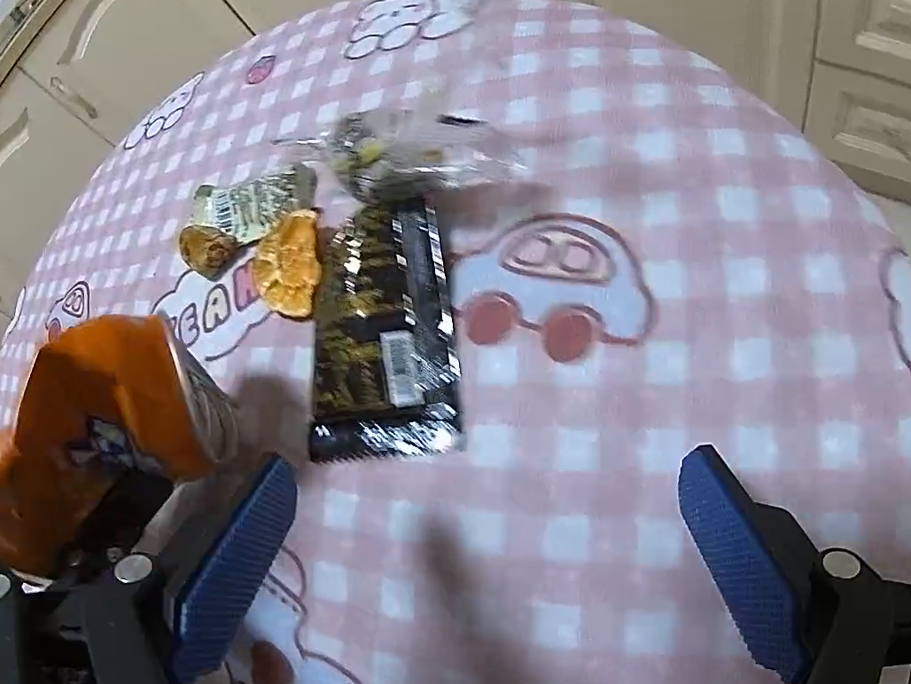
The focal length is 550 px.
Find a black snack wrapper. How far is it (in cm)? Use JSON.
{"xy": [384, 355], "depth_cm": 16.4}
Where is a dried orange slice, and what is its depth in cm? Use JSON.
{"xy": [285, 263], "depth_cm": 19.8}
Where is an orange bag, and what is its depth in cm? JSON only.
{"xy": [108, 374], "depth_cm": 11.6}
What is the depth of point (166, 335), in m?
0.133
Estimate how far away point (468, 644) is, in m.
0.130
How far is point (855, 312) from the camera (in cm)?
12.7
